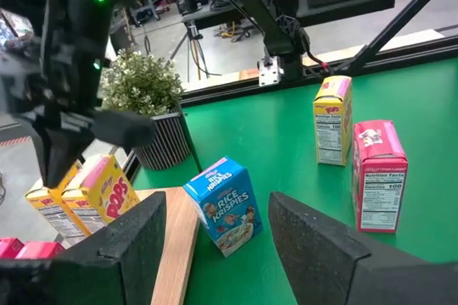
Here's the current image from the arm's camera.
In camera depth, does carrying the blue cereal box at pixel 220,190 to the potted plant take it farther from the lens or closer to the lens? -> Farther.
The potted plant stays where it is. Does the blue cereal box at pixel 220,190 need to be moved left or right to reach it? -> Left.
If the yellow box at pixel 99,195 stays put, which way does the blue cereal box at pixel 220,190 go to reach it, right or left? -> Left.
With the gripper fingers opening to 0.2 metres, is the blue cereal box at pixel 220,190 narrow enough to fit between them? -> Yes.
Up or down in the image: which way must the potted plant move to reach the yellow box at pixel 99,195? -> Down.
